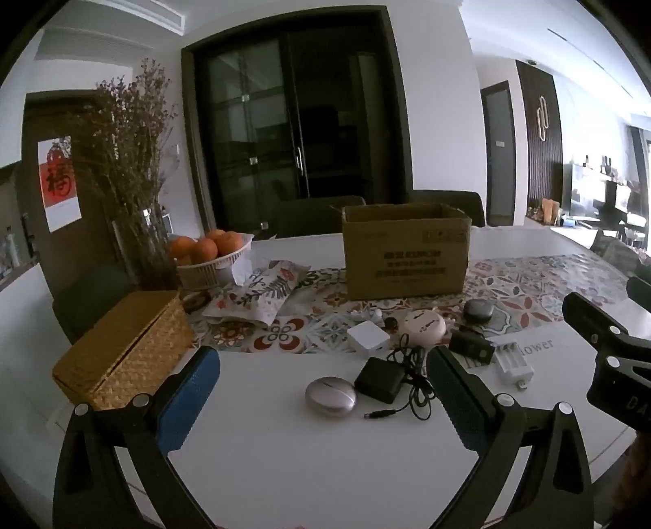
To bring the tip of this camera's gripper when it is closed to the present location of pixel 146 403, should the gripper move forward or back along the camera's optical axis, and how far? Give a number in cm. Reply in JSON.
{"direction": "back", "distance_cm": 7.0}

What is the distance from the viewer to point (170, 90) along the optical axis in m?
1.26

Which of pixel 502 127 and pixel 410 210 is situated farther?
pixel 502 127

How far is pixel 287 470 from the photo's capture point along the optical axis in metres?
0.20

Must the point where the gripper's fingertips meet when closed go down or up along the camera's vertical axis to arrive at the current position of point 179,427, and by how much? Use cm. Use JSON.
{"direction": "down", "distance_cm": 1.7}

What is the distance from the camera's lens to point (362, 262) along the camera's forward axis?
42.8 cm

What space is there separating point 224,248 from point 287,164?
4.164ft

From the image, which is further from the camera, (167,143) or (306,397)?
(167,143)

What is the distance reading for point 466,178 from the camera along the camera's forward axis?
1446mm

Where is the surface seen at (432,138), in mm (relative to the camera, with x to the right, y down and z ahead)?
(726, -915, 1353)

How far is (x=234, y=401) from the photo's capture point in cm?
28.7

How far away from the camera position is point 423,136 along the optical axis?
1.36 meters

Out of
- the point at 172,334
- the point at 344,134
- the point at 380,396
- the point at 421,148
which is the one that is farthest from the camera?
the point at 344,134

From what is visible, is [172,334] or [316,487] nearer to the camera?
[316,487]

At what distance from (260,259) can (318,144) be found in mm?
1421

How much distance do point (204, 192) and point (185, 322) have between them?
160.3 cm

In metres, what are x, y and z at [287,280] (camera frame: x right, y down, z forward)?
(-0.069, 0.008, 0.496)

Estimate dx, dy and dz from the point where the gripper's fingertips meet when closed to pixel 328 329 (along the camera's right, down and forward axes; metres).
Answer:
(0.010, 0.052, 0.273)

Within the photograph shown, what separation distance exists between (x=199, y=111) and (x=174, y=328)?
1.88m

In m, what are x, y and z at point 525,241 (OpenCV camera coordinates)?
(0.687, -0.118, 0.635)

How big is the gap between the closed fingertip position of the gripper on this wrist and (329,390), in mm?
160

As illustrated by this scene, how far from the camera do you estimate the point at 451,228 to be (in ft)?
1.24

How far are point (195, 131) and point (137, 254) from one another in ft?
5.23

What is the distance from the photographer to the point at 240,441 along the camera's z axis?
0.759ft

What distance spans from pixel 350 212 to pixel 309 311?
0.23m

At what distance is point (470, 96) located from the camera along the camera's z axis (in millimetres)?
1165

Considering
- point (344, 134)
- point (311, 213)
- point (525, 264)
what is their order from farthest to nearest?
point (344, 134), point (311, 213), point (525, 264)
